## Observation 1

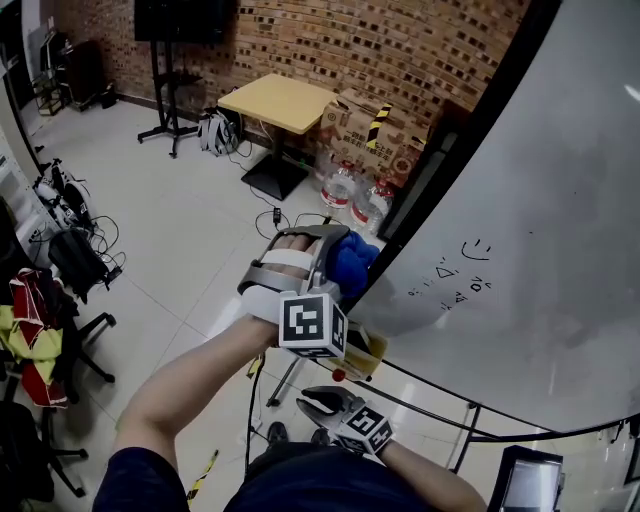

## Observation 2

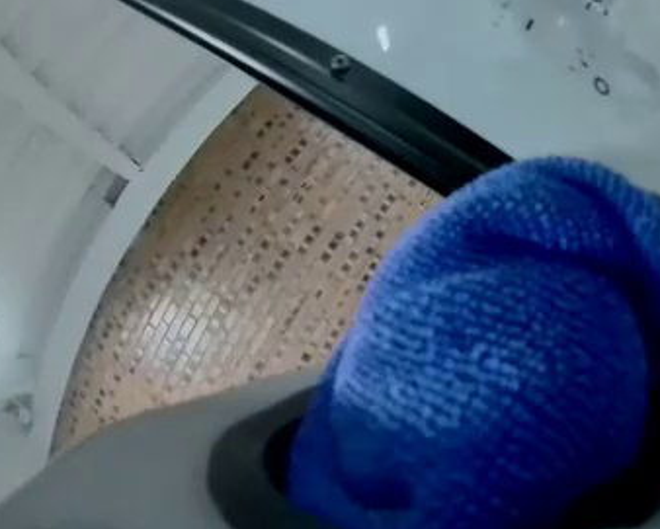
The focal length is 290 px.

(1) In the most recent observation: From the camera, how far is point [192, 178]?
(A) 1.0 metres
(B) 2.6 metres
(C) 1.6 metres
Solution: (C) 1.6 metres
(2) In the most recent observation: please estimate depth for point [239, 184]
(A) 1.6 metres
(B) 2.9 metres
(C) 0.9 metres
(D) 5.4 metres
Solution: (A) 1.6 metres
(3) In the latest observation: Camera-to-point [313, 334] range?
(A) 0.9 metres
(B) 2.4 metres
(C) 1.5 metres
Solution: (C) 1.5 metres
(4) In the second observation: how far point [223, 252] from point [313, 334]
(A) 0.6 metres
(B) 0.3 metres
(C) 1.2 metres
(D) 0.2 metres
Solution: (A) 0.6 metres
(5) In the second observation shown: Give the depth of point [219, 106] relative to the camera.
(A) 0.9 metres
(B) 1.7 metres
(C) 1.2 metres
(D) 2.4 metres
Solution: (B) 1.7 metres
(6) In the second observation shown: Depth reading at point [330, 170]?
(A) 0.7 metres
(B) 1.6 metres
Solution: (B) 1.6 metres
